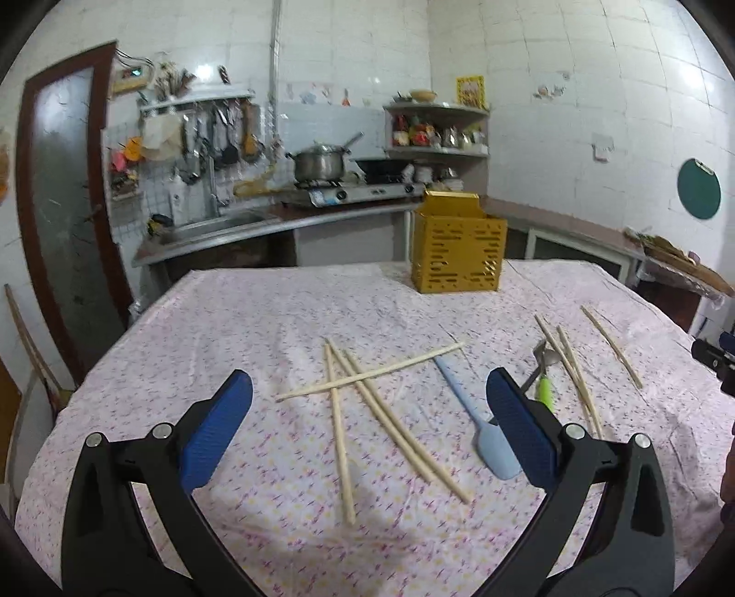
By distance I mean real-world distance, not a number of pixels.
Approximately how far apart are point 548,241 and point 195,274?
4.471 ft

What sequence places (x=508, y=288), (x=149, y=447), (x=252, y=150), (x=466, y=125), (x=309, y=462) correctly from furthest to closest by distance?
(x=466, y=125) > (x=252, y=150) > (x=508, y=288) > (x=309, y=462) > (x=149, y=447)

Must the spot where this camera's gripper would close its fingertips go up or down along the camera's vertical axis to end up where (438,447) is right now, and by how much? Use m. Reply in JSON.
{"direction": "down", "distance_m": 0.095}

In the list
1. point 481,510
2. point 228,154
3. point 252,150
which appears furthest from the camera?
point 252,150

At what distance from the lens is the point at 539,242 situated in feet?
3.762

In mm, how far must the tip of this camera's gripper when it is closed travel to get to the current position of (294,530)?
137

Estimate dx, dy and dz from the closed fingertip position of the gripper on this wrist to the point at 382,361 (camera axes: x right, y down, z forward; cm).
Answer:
(1.7, 4.2, 18.4)

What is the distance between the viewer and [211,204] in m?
1.164

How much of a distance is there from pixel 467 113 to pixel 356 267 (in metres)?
1.750

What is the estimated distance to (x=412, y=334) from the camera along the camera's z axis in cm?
36.1

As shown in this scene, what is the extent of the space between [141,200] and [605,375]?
1.703 metres

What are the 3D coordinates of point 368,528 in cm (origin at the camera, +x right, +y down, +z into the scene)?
(0.1, 16.0, 14.4)

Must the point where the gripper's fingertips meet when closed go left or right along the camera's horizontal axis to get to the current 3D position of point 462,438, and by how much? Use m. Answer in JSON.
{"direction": "right", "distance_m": 0.084}

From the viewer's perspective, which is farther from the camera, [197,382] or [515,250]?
[515,250]

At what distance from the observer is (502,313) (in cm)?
40.4

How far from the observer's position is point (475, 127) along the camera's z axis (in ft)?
5.531

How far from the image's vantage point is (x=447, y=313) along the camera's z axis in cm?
40.7

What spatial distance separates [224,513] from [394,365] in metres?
0.223

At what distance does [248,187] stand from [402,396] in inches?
55.21

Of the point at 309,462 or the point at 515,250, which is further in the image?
the point at 515,250

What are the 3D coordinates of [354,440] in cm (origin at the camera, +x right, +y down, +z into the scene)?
(-1.1, 12.5, 21.8)

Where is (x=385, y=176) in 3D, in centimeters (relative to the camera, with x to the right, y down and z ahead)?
(9.5, -62.6, 142.4)

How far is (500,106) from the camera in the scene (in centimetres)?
149.7

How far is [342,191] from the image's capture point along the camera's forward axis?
3.851 ft

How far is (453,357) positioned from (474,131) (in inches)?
75.66

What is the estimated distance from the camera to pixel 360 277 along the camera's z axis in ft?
1.719

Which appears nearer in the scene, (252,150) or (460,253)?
(460,253)
